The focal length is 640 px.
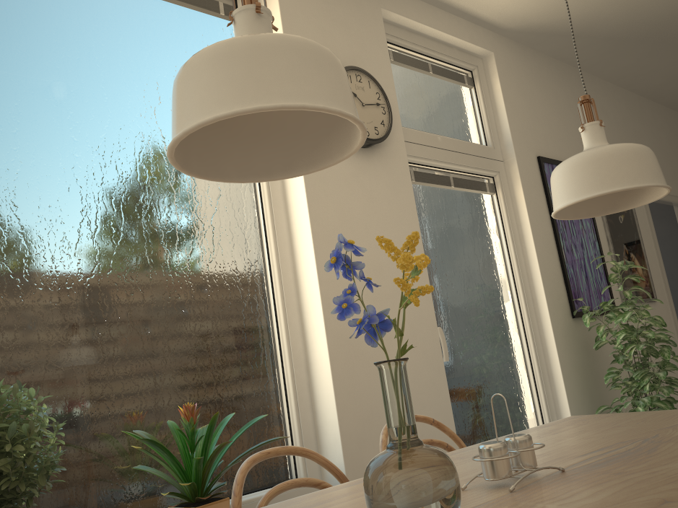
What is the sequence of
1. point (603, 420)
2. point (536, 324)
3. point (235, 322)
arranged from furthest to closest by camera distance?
point (536, 324) → point (235, 322) → point (603, 420)

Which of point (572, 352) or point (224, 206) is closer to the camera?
point (224, 206)

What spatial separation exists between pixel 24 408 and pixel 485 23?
131 inches

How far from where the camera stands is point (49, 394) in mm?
1921

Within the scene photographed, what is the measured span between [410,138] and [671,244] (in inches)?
189

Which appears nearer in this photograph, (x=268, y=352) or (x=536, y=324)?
(x=268, y=352)

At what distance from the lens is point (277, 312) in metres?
2.55

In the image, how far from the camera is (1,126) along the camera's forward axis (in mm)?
2014

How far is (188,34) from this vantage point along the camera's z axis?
2.60 metres

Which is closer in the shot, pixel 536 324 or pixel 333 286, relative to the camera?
pixel 333 286

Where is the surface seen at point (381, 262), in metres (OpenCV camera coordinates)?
(0.18, 0.04, 2.78)

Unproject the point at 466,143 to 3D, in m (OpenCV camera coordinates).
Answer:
(0.72, -0.62, 3.60)

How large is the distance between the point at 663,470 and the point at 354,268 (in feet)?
1.78

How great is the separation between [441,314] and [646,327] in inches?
47.2

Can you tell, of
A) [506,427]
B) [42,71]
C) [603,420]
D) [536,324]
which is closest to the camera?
[603,420]

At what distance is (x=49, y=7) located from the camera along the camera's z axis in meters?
2.22

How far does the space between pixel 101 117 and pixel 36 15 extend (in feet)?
1.31

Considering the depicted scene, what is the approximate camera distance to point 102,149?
2.22m

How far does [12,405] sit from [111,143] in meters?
1.03

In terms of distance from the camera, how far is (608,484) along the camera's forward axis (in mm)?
903

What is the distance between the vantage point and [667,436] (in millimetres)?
1236

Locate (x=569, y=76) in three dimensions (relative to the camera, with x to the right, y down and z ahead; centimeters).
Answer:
(163, -126, 454)

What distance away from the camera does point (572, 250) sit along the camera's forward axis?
3.90m
